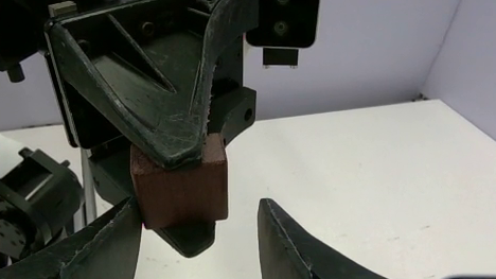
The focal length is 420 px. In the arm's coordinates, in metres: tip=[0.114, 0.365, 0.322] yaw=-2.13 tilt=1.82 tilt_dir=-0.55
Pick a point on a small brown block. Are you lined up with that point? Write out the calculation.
Small brown block: pixel (175, 197)
Where the gripper would land if lowered straight down: (197, 208)
Gap right in the image: about -0.007 m
Gap up in the image: about -0.007 m (measured parallel to the ground, though from here the point appears above the landing spot)
Image right, in the arm's axes = (cos(yaw), sin(yaw)) = (cos(-2.13), sin(-2.13)) = (-0.531, -0.848)
Image up, in the arm's axes = (-sin(yaw), cos(yaw)) = (0.848, -0.531)
Move = gap right * image right + gap up * image up = -0.007 * (-0.531, -0.848) + (-0.007) * (0.848, -0.531) = (-0.002, 0.010) m
New position = tip + move = (0.114, 0.365) + (-0.002, 0.010) = (0.112, 0.375) m
Distance to move = sqrt((-0.002)^2 + 0.010^2) = 0.010 m
Lined up (within 0.02 m)? 0.010 < 0.02, so yes
